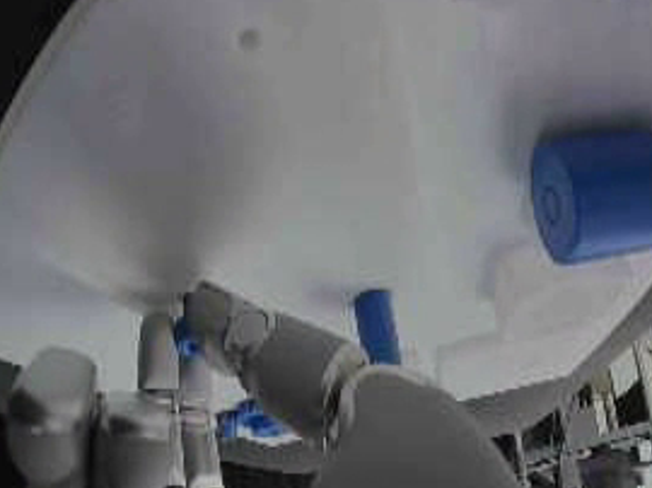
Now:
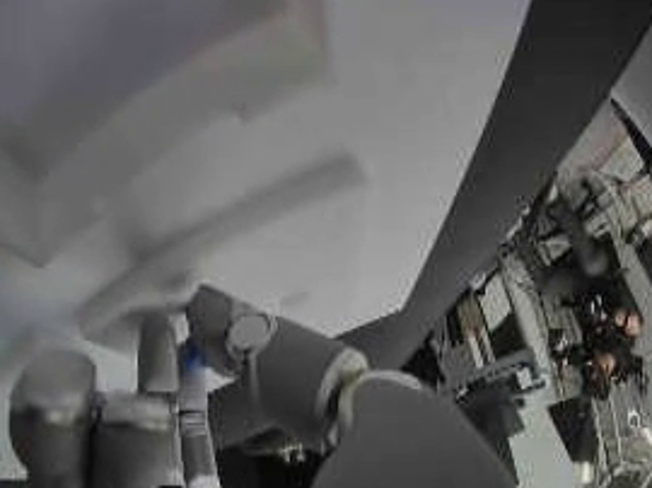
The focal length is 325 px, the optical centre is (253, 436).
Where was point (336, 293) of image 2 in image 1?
[541, 364]
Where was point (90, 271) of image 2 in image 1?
[467, 335]
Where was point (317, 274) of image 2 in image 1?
[541, 355]
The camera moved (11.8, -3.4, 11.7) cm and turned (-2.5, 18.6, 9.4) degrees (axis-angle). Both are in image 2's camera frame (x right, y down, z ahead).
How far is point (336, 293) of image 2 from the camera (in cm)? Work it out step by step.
Match in image 1: (541, 364)
Lens distortion: too large to triangulate
Depth ≈ 17.6 cm
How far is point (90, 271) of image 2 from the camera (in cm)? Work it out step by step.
Match in image 1: (467, 335)
Lens distortion: too large to triangulate
Depth ≈ 9.6 cm
